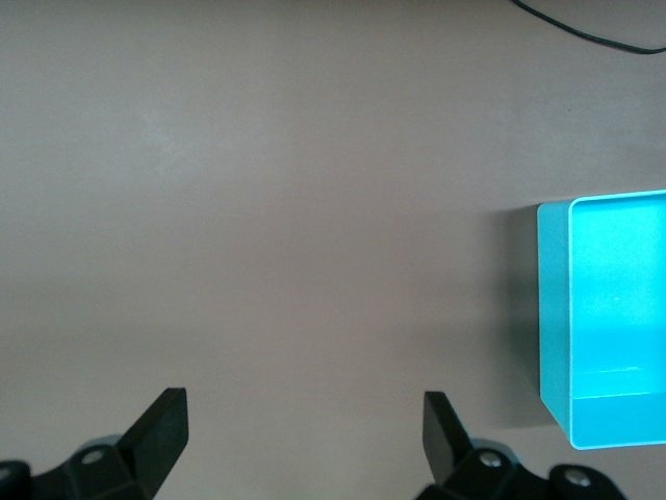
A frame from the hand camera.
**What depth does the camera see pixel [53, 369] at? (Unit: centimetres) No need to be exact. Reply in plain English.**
It's about 60 cm away.

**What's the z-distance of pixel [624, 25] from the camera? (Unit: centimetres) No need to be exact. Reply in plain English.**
53 cm from the camera.

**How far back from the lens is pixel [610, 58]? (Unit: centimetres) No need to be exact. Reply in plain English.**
The depth is 53 cm.

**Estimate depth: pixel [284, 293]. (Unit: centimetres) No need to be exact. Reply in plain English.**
58 cm, roughly.

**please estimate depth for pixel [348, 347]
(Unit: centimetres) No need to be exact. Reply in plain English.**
Maybe 59 cm.

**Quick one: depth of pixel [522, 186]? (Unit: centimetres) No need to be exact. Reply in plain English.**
About 56 cm from the camera.

